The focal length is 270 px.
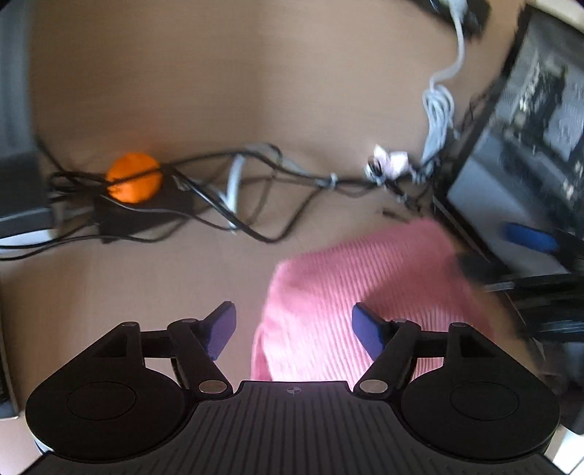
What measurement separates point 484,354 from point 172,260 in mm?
252

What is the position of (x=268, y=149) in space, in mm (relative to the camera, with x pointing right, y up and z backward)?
(-29, 114, -325)

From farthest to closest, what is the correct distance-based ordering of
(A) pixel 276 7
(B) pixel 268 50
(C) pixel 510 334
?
(C) pixel 510 334, (B) pixel 268 50, (A) pixel 276 7

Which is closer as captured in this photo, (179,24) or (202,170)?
(179,24)

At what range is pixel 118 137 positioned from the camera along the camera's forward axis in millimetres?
236

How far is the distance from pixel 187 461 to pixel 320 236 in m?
0.288

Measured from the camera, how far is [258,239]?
0.870 ft

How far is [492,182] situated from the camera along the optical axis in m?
0.315

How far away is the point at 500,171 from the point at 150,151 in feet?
1.592

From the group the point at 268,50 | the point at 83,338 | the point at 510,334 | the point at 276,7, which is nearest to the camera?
the point at 83,338

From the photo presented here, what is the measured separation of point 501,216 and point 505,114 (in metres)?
0.162

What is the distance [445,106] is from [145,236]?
16.77 inches

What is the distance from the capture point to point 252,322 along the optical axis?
0.226 m

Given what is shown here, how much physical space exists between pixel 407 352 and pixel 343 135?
329 mm

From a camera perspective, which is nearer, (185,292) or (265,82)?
(185,292)

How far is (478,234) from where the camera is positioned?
350 mm

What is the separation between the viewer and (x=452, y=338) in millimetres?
78

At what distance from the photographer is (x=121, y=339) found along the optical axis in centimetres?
7.7

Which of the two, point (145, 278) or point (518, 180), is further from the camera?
point (518, 180)

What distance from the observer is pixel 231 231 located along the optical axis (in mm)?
288

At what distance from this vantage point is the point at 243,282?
0.824 ft

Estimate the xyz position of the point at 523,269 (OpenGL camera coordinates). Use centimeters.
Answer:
(32.1, -3.8, -28.0)

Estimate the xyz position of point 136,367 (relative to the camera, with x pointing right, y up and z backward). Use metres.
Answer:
(-0.044, -0.035, -0.063)
